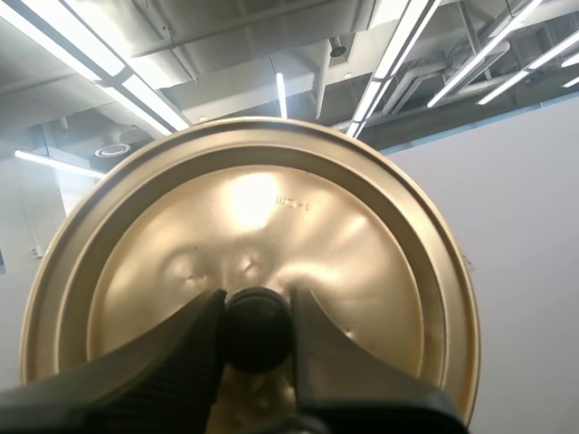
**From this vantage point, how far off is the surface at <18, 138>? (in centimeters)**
About 325.7cm from the camera.

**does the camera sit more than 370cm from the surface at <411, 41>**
No

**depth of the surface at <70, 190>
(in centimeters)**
Roughly 402.0cm from the viewpoint.

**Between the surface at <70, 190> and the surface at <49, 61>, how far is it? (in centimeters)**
My estimate is 248.2cm.

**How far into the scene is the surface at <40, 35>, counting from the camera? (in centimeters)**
The depth is 149.9cm.

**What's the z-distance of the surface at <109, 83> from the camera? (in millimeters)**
I'd say 1981mm.

